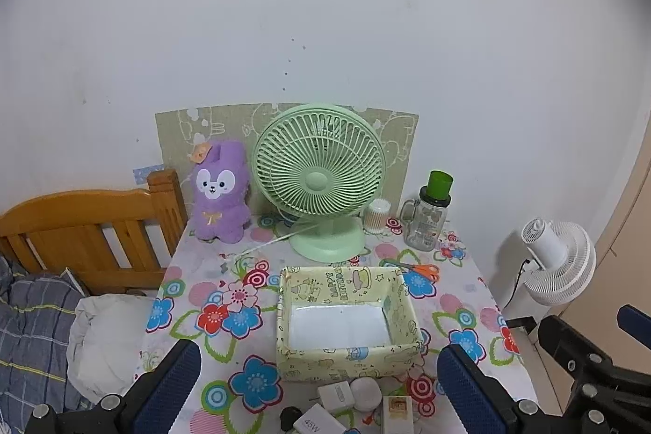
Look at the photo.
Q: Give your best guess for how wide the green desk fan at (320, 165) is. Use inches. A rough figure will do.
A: 9
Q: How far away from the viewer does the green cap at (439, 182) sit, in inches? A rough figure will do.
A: 22
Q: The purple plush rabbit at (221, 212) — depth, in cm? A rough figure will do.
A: 60
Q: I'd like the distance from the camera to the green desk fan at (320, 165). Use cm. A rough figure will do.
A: 42
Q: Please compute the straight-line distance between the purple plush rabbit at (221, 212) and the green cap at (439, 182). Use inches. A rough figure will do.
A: 19
